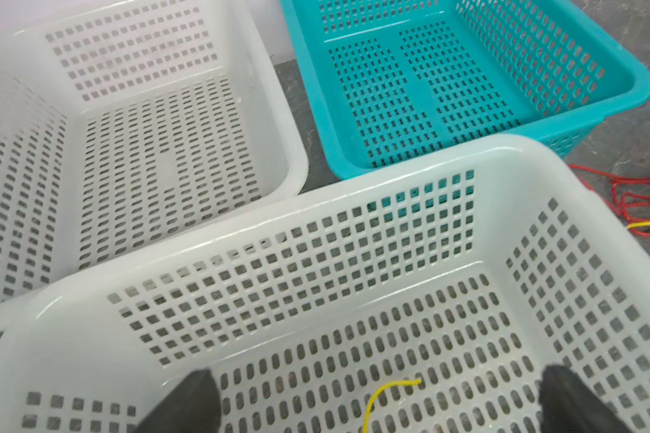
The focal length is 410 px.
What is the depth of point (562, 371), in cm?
9.0
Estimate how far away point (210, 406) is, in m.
0.093
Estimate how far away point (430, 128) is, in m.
0.445
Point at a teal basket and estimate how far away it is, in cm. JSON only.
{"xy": [444, 51], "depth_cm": 52.5}
